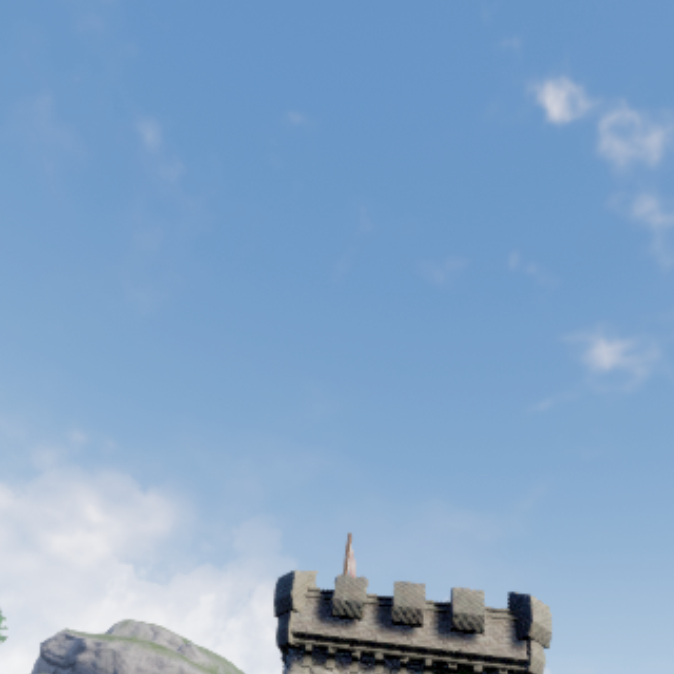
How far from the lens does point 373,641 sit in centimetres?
2711

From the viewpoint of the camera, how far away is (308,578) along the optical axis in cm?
2945

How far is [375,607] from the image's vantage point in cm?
2831

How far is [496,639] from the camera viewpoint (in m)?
27.1

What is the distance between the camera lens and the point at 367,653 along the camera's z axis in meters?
27.0

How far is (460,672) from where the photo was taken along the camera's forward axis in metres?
26.6

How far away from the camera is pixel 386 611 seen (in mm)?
28146

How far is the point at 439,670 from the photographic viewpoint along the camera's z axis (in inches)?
1049

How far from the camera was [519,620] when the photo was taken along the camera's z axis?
2765cm
